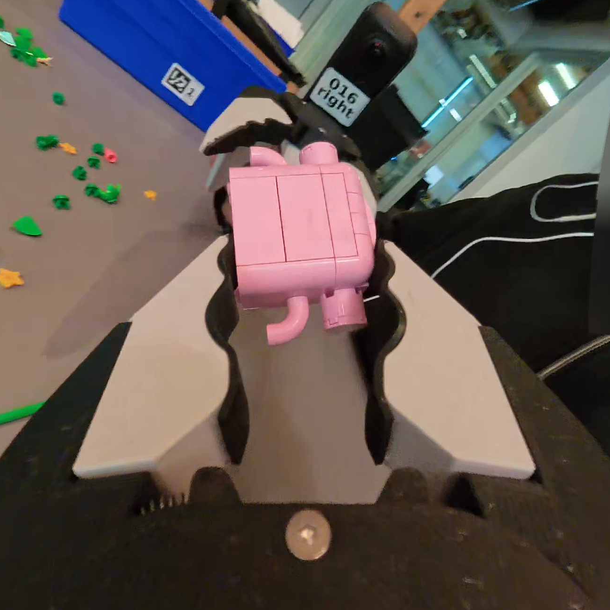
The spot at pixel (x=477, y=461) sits 6.5 centimeters from the camera.
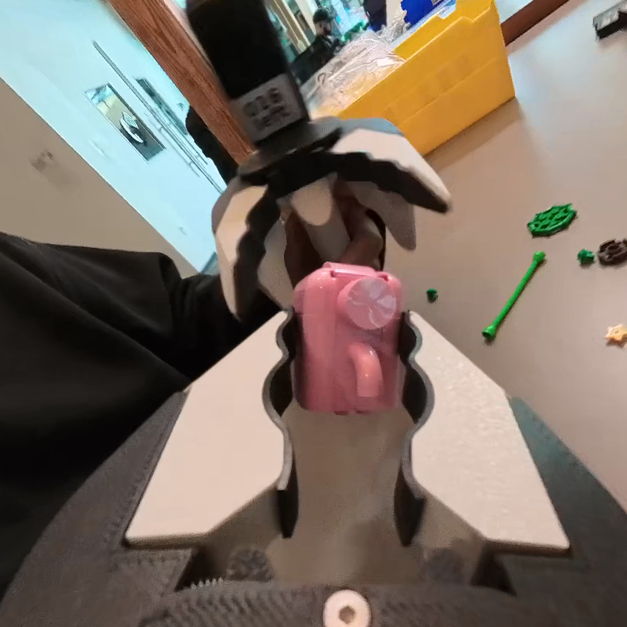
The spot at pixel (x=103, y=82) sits 447.2 centimeters from the camera.
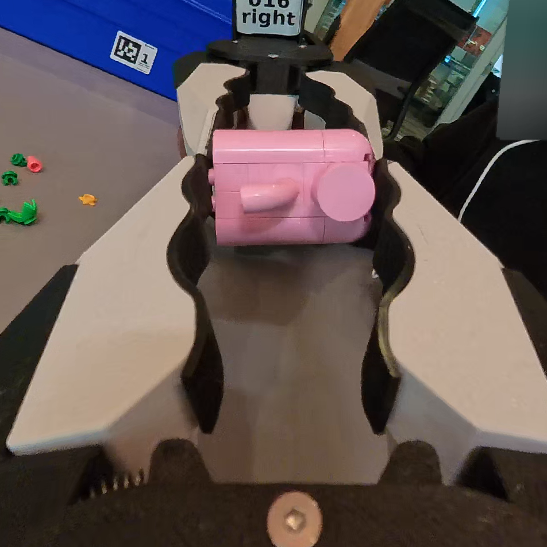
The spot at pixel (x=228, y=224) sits 13.7 centimeters from the camera.
